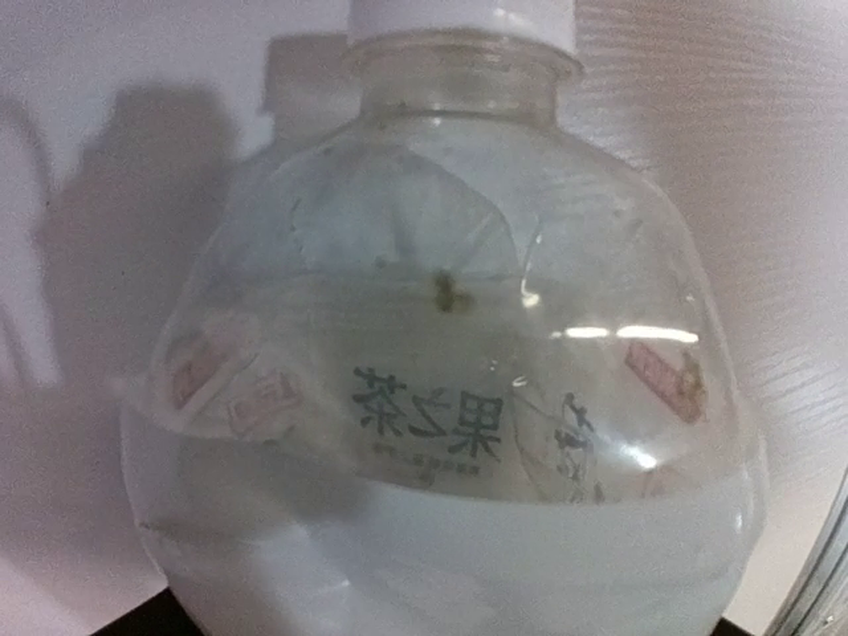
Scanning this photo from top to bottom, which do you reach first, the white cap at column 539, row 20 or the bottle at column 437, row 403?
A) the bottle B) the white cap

B) the white cap

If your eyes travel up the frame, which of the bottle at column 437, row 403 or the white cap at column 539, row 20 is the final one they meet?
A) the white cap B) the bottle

A) the white cap

